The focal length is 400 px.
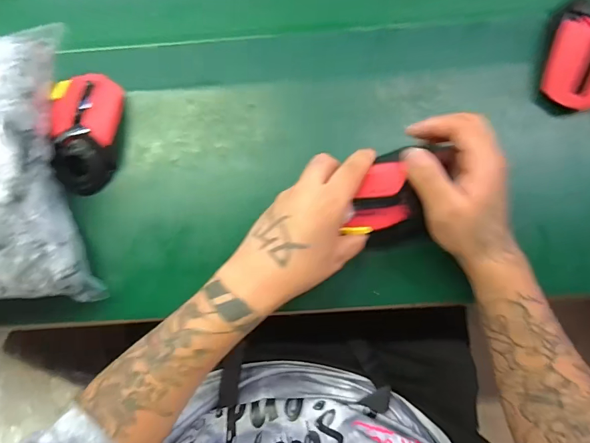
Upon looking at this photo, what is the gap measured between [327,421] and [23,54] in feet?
1.43

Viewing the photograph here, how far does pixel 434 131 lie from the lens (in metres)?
0.38

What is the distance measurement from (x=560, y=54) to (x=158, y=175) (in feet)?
1.39

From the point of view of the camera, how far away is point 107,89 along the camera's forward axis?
414 millimetres

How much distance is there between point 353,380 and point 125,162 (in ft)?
1.17

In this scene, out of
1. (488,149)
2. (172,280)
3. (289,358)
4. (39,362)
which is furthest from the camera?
(39,362)

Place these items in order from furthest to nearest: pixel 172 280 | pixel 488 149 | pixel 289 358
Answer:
pixel 289 358, pixel 172 280, pixel 488 149

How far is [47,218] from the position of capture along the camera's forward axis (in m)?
0.35

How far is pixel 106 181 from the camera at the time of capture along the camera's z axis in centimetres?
42.2

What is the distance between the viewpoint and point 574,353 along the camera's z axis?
35.9 centimetres

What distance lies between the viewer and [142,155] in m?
0.43

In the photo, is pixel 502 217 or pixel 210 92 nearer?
pixel 502 217

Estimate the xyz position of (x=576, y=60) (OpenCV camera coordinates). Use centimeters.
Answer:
(27.1, -15.3, 42.7)

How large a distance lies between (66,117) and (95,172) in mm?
58

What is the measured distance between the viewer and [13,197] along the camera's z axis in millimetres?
326

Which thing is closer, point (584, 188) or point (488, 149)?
point (488, 149)

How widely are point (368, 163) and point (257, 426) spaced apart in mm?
267

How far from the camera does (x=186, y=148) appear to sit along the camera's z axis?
0.43 metres

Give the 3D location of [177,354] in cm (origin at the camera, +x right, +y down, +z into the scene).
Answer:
(-10.0, 11.3, 31.7)

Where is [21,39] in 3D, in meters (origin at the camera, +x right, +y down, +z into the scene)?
(-0.246, -0.162, 0.354)

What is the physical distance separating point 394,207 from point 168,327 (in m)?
0.23

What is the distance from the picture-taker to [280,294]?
0.33m
